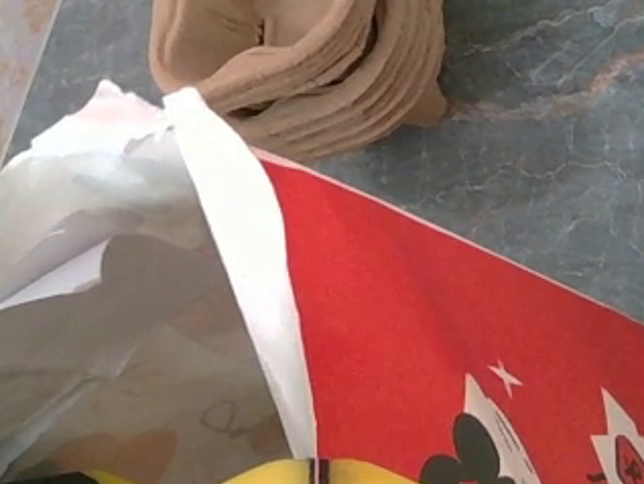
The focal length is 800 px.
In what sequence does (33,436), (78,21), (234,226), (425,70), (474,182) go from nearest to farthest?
(234,226) < (33,436) < (425,70) < (474,182) < (78,21)

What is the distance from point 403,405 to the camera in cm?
11.4

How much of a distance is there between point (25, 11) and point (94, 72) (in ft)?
0.55

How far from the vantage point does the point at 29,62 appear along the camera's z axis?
702 mm

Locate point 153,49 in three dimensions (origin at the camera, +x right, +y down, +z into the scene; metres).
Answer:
(-0.070, -0.080, 0.328)

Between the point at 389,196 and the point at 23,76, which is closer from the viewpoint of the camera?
the point at 389,196

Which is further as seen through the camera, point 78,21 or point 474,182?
point 78,21

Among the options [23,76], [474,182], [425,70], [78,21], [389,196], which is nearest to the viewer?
[425,70]

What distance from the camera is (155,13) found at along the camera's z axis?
0.33 meters

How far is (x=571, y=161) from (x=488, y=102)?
5.1cm

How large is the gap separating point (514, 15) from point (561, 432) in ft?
0.82

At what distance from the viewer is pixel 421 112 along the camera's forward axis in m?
0.35

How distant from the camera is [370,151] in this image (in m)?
0.40

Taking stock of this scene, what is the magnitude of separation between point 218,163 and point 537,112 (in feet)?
0.86

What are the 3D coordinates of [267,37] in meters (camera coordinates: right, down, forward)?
(-0.024, -0.090, 0.347)

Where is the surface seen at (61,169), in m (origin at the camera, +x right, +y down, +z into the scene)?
(-0.041, -0.011, 0.123)

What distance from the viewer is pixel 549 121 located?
34.0 cm

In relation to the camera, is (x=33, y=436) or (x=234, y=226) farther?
(x=33, y=436)

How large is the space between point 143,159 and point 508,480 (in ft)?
0.25

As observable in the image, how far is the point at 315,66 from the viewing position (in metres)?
0.28

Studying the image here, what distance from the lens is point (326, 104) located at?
307 mm

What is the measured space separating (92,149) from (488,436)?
7.7 centimetres

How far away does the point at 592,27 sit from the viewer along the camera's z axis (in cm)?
33.4
